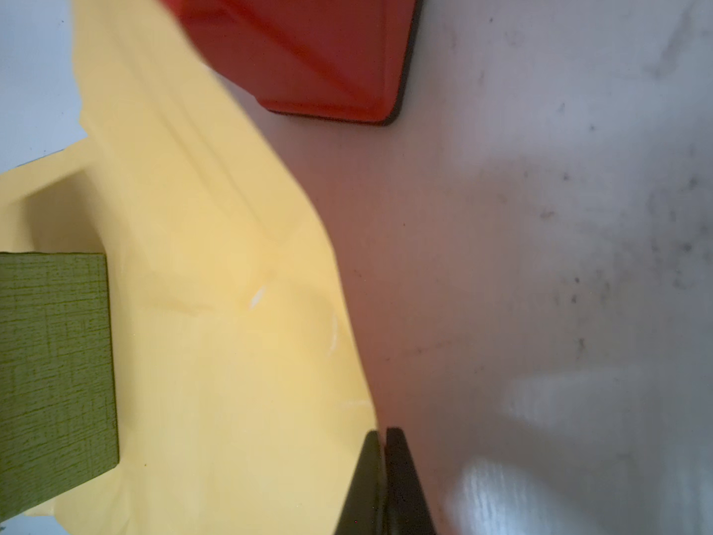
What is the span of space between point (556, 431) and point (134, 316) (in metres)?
0.20

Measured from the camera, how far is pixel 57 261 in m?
0.19

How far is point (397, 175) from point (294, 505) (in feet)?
0.42

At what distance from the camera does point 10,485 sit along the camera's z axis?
0.561 ft

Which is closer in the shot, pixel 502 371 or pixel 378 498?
pixel 378 498

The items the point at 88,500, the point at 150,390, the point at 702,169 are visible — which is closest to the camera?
the point at 702,169

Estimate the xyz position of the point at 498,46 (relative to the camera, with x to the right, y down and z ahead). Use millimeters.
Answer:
(41, -59, 90)

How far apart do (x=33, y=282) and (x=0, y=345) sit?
0.096 feet

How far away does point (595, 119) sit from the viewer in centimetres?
7.8

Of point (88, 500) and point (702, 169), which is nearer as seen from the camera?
point (702, 169)

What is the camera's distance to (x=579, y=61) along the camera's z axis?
79 mm

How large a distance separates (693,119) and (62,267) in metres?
0.26

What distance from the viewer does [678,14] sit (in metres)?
0.07

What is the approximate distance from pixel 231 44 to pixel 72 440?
0.685ft

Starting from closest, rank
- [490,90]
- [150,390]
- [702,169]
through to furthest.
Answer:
[702,169] → [490,90] → [150,390]

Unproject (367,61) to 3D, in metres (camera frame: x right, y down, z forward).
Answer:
(0.004, -0.053, 0.090)

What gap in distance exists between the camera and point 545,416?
8.9 cm

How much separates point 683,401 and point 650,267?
0.098ft

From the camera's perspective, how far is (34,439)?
0.18 m

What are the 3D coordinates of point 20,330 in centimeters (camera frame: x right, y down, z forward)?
(-16.3, 2.8, 17.8)

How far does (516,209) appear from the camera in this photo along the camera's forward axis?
0.294ft

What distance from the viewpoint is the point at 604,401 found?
0.08 m

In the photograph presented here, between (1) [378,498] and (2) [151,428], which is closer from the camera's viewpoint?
(1) [378,498]
